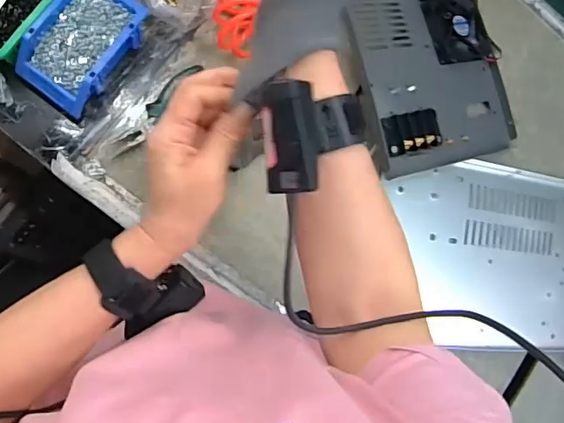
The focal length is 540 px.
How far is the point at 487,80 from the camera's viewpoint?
0.75 metres

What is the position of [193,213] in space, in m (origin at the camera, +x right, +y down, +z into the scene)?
(-0.059, 0.001, 0.355)

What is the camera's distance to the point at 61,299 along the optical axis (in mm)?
342

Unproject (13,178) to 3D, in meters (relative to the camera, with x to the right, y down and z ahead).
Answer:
(-0.501, -0.053, 0.916)

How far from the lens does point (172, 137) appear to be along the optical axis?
34.8 centimetres

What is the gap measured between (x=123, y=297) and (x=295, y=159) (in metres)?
0.15

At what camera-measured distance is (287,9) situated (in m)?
0.35

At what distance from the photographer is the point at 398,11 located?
27.46 inches

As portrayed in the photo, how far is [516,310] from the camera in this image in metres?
0.78

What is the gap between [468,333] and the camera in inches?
29.19

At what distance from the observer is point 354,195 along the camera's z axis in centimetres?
36.7

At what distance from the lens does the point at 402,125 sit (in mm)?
668

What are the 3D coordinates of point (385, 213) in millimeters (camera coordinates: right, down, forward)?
(74, 3, 378)
